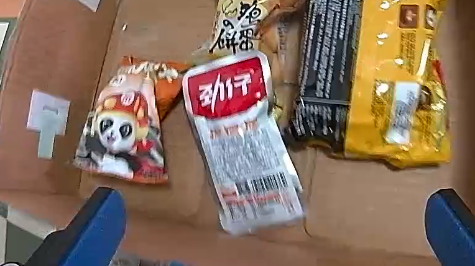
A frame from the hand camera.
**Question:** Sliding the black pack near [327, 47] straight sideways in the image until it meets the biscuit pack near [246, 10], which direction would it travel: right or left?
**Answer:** left

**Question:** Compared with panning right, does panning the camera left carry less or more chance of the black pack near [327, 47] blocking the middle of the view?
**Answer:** less

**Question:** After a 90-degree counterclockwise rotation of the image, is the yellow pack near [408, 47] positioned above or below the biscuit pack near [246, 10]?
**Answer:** above

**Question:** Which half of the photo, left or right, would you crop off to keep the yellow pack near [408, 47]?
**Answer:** left

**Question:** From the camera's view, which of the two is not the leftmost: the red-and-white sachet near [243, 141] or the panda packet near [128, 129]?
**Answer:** the red-and-white sachet

